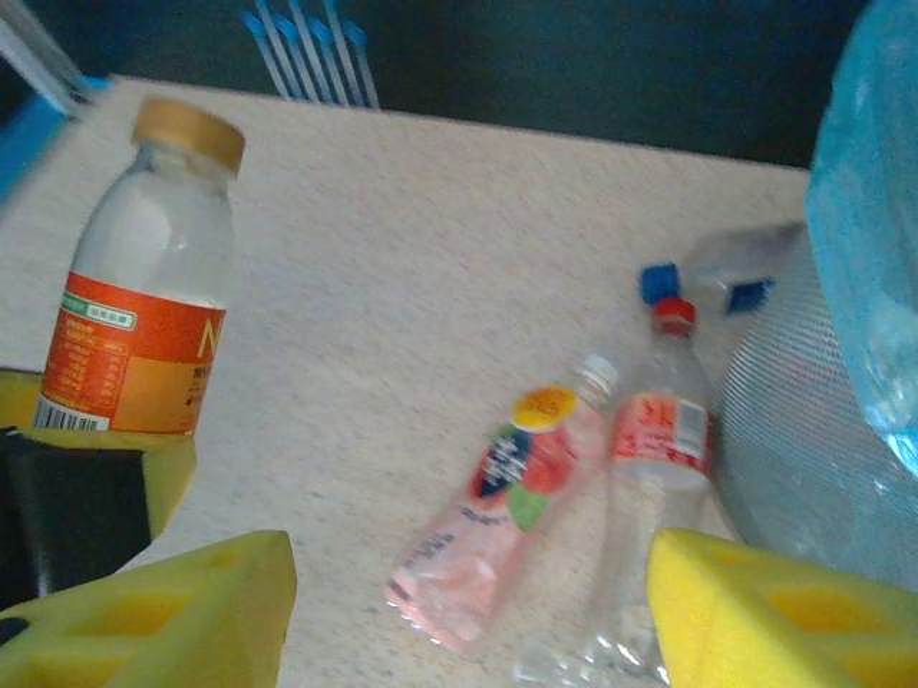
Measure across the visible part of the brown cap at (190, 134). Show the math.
Physical size: about 1.6 cm
Opposite edges: (185, 150), (199, 110)
Size in pixels = sqrt((199 - 185)^2 + (150 - 110)^2) = 42 px
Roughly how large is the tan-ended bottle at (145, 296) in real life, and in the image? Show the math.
Physical size: about 12.4 cm
Opposite edges: (112, 429), (193, 106)
Size in pixels = sqrt((193 - 112)^2 + (429 - 106)^2) = 333 px
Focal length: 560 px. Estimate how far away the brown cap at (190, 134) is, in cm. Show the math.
Depth = focal length * physical size / size in pixels = 560 * 1.6 / 42 = 21.3 cm
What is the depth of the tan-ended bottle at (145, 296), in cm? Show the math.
Depth = focal length * physical size / size in pixels = 560 * 12.4 / 333 = 20.9 cm
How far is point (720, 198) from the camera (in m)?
0.488
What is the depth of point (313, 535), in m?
0.401
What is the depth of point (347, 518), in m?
0.404
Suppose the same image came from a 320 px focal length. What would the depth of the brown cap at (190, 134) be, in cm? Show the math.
Depth = focal length * physical size / size in pixels = 320 * 1.6 / 42 = 12.2 cm
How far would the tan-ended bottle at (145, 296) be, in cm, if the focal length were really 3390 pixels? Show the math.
Depth = focal length * physical size / size in pixels = 3390 * 12.4 / 333 = 126.2 cm
